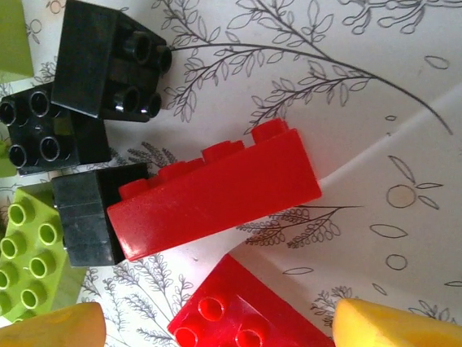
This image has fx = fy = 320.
lateral correction for the studs-up red brick near 254,339 = Right.
the studs-up red brick near 254,339 offset from fingertips along pointing direction = 0.005 metres.
